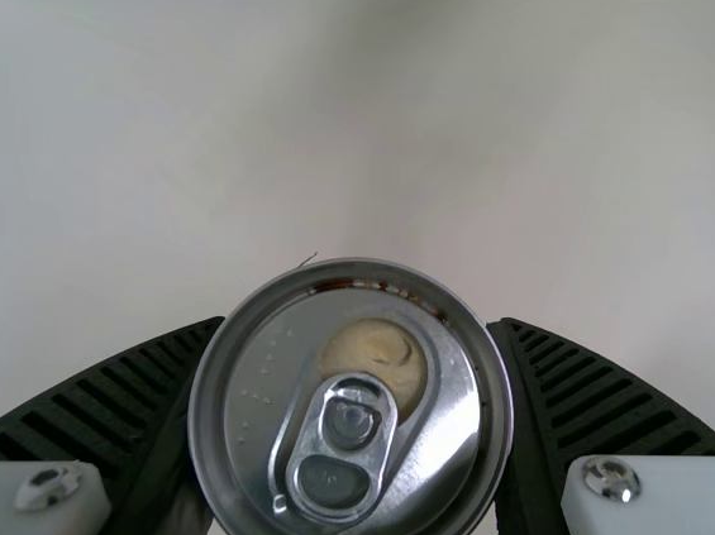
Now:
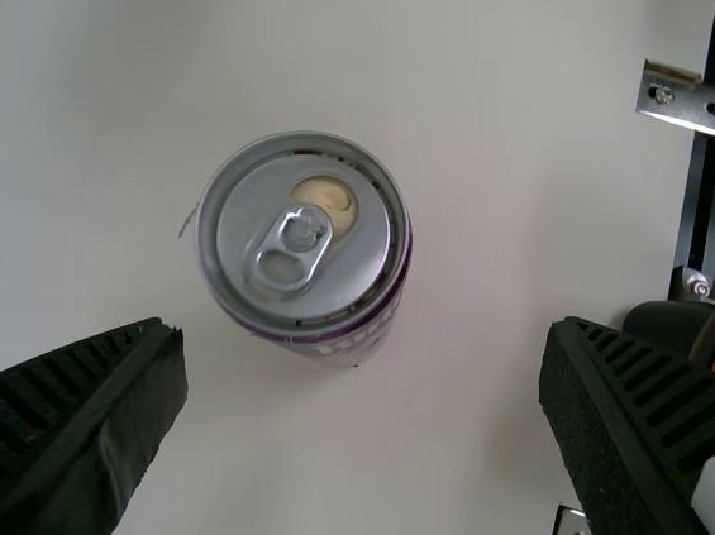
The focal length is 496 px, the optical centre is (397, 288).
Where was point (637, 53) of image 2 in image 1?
out of view
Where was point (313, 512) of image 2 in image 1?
out of view
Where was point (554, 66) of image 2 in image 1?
[708, 233]
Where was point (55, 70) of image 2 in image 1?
[239, 92]
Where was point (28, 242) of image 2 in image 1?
[164, 234]
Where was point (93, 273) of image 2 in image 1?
[202, 281]
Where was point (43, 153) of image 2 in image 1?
[204, 162]
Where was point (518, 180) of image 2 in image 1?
[620, 339]
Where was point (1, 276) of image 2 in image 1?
[135, 256]
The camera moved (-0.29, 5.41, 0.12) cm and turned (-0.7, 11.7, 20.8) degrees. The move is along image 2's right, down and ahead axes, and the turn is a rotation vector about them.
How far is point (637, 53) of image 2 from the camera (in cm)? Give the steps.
Match in image 1: out of view, so can't triangulate
Depth ≈ 31.7 cm
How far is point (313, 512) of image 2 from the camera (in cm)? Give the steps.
Match in image 1: out of view, so can't triangulate
Depth ≈ 25.5 cm
